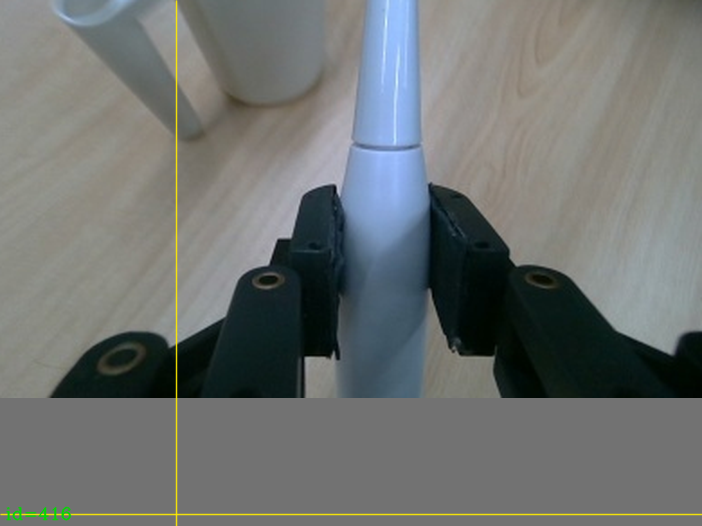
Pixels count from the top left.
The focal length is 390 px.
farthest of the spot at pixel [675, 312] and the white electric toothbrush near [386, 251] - The spot at pixel [675, 312]
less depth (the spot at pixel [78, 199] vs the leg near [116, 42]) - The leg near [116, 42]
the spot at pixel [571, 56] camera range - 254 millimetres
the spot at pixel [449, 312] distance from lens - 84 millimetres
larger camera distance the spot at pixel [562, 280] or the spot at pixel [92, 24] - The spot at pixel [92, 24]
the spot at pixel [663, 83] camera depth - 249 millimetres
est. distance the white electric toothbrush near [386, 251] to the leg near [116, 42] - 126 millimetres
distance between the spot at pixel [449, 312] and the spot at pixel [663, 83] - 259 millimetres
